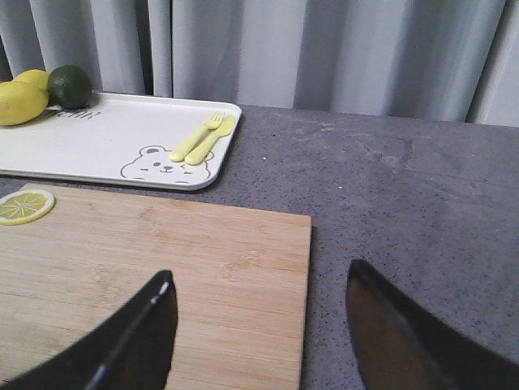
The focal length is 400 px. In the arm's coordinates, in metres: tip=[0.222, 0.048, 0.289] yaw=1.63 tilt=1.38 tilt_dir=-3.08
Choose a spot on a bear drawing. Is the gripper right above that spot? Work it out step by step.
Bear drawing: pixel (154, 166)
Spot straight below the gripper: below the image
Error right in the image ≈ -0.142 m
Error up in the image ≈ 0.376 m
Image right, in the arm's axes = (cos(yaw), sin(yaw)) = (cos(1.63), sin(1.63)) = (-0.059, 0.998)
Image up, in the arm's axes = (-sin(yaw), cos(yaw)) = (-0.998, -0.059)
Move = error right × image right + error up × image up = -0.142 × (-0.059, 0.998) + 0.376 × (-0.998, -0.059) = (-0.367, -0.164) m
New position = tip + move = (0.222, 0.048) + (-0.367, -0.164) = (-0.145, -0.116) m
Length of the move = √((-0.367)² + (-0.164)²) = 0.402 m
Lined up (within 0.02 m)? 0.402 ≥ 0.02, so no
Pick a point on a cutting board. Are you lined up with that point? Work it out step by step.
Cutting board: pixel (73, 264)
Spot straight below the gripper: below the image
Error right in the image ≈ -0.168 m
Error up in the image ≈ 0.181 m
Image right, in the arm's axes = (cos(yaw), sin(yaw)) = (cos(1.63), sin(1.63)) = (-0.059, 0.998)
Image up, in the arm's axes = (-sin(yaw), cos(yaw)) = (-0.998, -0.059)
Move = error right × image right + error up × image up = -0.168 × (-0.059, 0.998) + 0.181 × (-0.998, -0.059) = (-0.171, -0.178) m
New position = tip + move = (0.222, 0.048) + (-0.171, -0.178) = (0.051, -0.130) m
Length of the move = √((-0.171)² + (-0.178)²) = 0.247 m
Lined up (within 0.02 m)? 0.247 ≥ 0.02, so no
